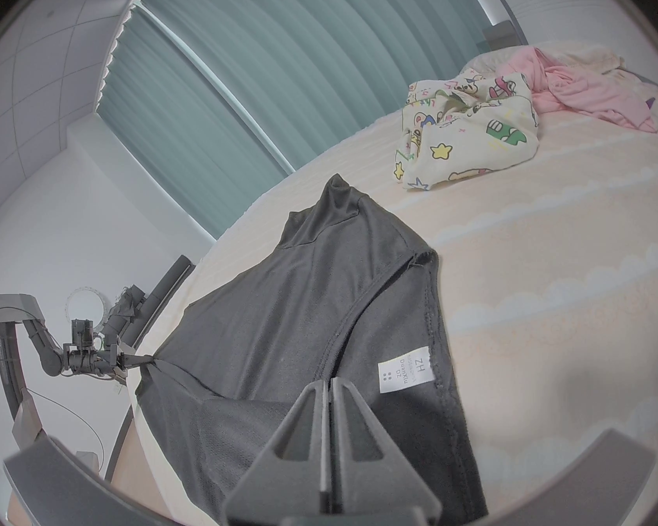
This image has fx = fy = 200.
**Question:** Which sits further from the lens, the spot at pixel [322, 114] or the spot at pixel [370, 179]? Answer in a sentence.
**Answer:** The spot at pixel [322, 114] is deeper.

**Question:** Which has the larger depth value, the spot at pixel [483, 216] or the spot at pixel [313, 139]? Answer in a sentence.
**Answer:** The farther one is the spot at pixel [313, 139].

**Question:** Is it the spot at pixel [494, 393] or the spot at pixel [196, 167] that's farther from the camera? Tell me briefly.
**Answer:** Looks like the spot at pixel [196, 167].

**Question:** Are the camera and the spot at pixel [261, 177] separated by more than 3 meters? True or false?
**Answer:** false

